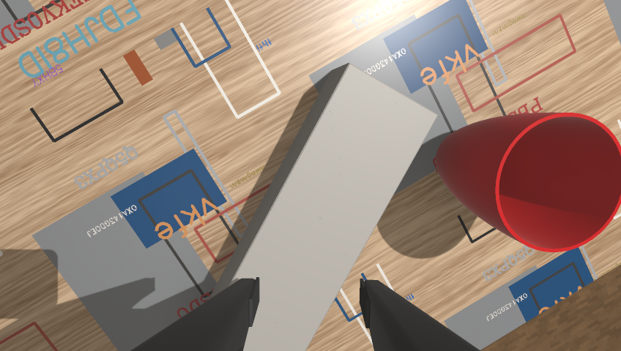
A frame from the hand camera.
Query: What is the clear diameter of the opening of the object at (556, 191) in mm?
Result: 72
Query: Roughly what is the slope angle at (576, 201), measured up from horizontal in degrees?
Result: 88
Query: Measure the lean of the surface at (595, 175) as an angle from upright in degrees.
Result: 2
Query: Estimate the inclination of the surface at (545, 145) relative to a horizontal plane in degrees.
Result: 83
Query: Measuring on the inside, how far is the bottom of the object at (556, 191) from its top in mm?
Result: 109
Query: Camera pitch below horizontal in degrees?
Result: 78
